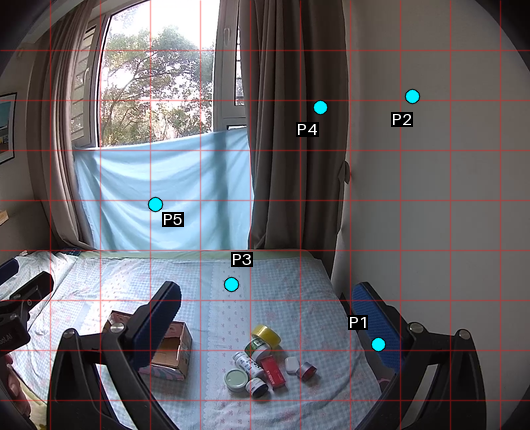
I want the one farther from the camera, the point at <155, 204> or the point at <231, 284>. It would be the point at <155, 204>.
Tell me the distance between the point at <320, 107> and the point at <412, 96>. Estimated: 46.0 centimeters.
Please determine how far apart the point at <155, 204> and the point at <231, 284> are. Somewhere around 73.8 centimeters.
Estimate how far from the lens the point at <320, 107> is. That's 81.2 centimeters.
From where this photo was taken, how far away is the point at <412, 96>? Looks like 43.7 centimeters.
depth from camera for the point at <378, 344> Somewhere near 7.6 centimeters.
